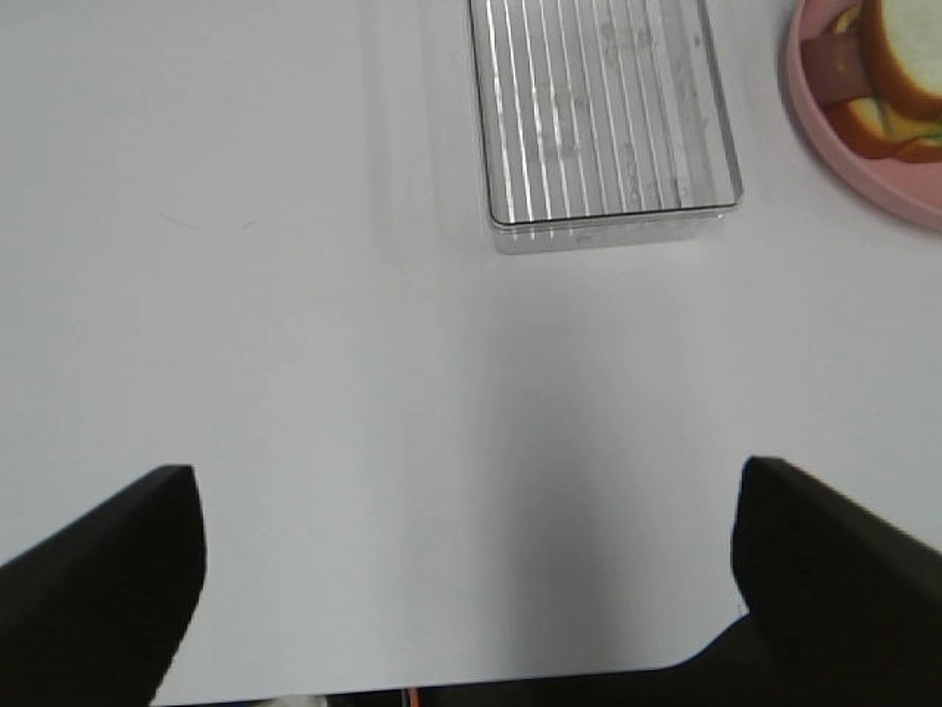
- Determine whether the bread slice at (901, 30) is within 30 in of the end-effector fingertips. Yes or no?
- yes
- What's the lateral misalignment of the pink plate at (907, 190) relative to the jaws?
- right 25.8 cm
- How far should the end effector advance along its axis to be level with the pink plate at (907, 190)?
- ~31.8 cm
